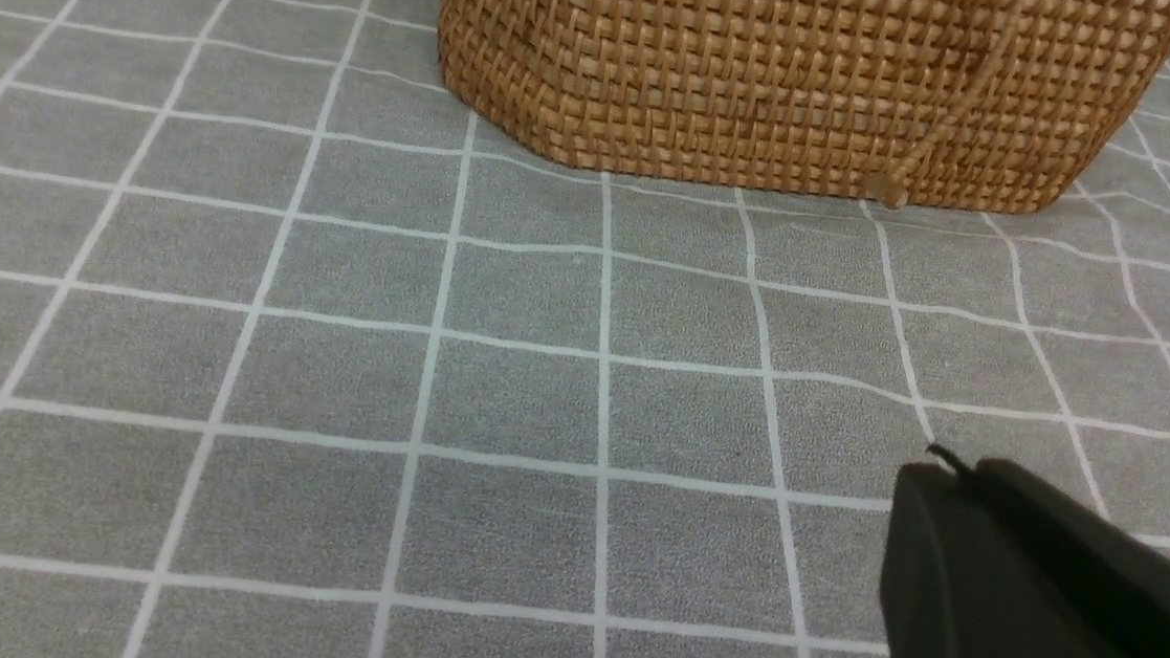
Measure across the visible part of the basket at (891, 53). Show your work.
Real span ~ 24.9 cm
Opposite edges: (440, 58), (1166, 58)
Span in the image = 1166 - 440 = 726 px
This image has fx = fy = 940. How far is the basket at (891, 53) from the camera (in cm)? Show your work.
Distance from the camera = focal length * real span / span in the image = 940 * 24.9 / 726 = 32.2 cm
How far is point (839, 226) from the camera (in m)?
0.336
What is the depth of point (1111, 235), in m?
0.363
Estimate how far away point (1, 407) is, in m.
0.228
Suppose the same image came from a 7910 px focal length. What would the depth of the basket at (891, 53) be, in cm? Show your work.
Distance from the camera = focal length * real span / span in the image = 7910 * 24.9 / 726 = 271.3 cm
